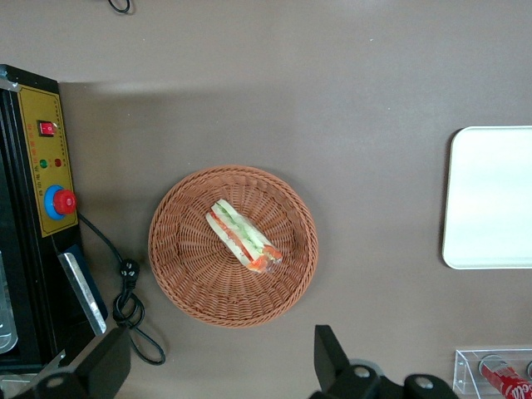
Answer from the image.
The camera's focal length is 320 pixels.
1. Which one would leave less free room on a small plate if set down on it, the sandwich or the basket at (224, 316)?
The basket
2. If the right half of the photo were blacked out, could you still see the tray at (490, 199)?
No
